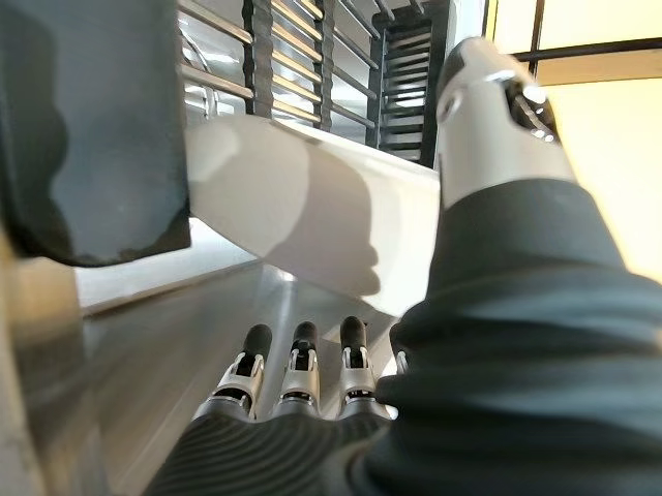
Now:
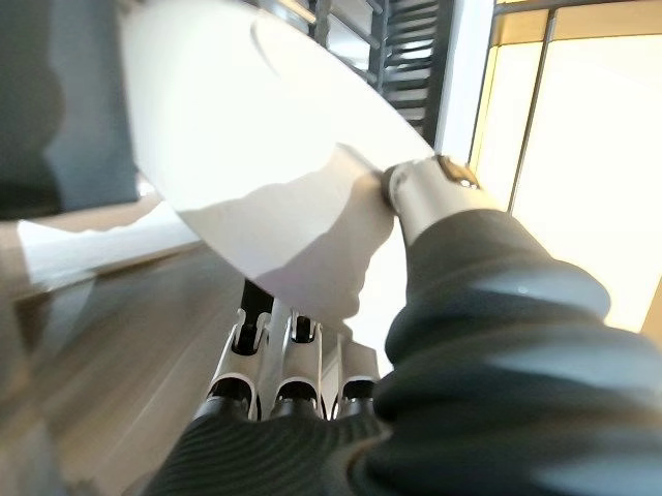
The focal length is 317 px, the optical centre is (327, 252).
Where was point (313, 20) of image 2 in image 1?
[319, 79]
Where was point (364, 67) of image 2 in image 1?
[364, 115]
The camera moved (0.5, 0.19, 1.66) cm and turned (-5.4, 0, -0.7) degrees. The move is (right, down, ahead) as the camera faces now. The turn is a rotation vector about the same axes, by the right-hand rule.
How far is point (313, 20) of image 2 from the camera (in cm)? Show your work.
Same point in image 1: (319, 79)
Lens distortion: small
Corrected for the turn = (319, 79) rotated by (5.4, 0, 0.7) degrees = (321, 38)
Parallax in y = 38 − 20 = 18 px
Pixels from centre = 38 − 252 = -214 px
Depth = (focal length × move down − pixels from centre × move ahead) / parallax = (317 × 0.19 − (-214) × 1.66) / 18 = (60.23 − (-355.24)) / 18 = 415.47 / 18 = 23.1 cm
